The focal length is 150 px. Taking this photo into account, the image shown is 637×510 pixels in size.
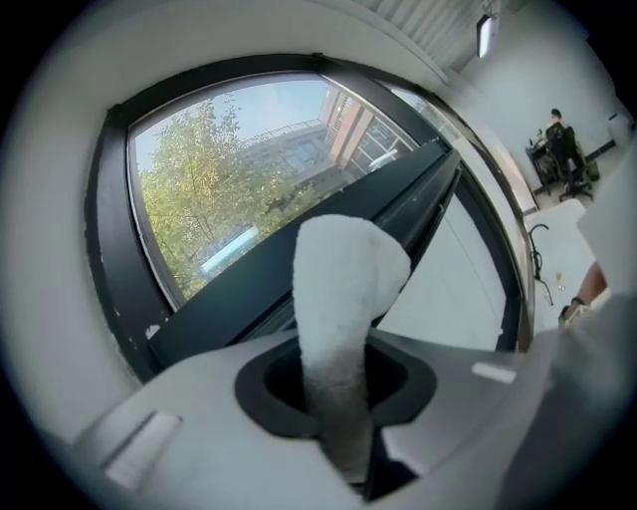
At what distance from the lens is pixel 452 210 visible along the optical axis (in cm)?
40.2

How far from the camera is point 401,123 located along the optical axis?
0.452 metres

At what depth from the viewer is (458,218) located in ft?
1.321

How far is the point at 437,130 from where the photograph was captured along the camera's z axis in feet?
1.245

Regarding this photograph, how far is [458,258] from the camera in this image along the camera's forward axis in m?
0.358
